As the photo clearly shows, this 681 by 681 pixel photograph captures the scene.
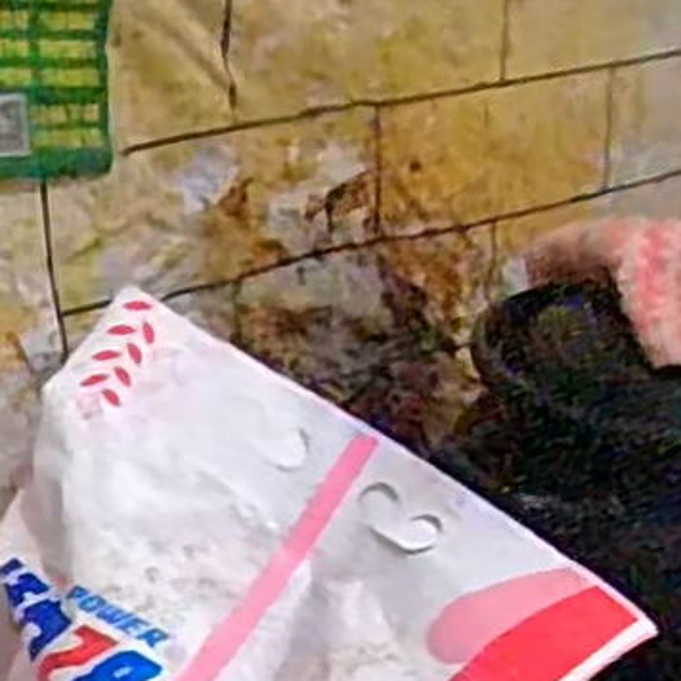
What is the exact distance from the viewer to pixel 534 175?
2.492ft

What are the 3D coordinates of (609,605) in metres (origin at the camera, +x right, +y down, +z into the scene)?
(0.080, 0.080, 0.391)

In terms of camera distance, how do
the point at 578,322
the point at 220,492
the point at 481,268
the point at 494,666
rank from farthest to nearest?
the point at 481,268 → the point at 578,322 → the point at 220,492 → the point at 494,666

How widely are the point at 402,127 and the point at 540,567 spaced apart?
0.329m

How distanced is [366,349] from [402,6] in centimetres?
17.1

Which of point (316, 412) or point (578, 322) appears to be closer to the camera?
point (316, 412)

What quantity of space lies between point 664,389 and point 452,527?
0.164 m

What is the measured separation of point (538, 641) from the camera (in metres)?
0.389

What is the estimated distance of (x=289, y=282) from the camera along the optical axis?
65.8 centimetres

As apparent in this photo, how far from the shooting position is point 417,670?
0.392 metres

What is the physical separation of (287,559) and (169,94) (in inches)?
9.06

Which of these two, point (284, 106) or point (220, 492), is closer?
point (220, 492)

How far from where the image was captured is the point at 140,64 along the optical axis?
1.851 ft

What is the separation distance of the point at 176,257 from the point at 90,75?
0.302 ft

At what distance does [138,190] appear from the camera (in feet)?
1.879

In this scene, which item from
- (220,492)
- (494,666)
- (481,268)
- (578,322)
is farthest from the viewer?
(481,268)

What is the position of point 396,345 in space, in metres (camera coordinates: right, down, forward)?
(0.030, 0.003, 0.715)

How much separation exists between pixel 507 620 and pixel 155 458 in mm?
143

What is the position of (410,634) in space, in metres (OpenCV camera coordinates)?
(0.022, 0.093, 0.408)

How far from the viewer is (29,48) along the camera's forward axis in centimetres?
52.7

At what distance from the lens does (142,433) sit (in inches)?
18.38

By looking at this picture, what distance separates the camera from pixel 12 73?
523 millimetres
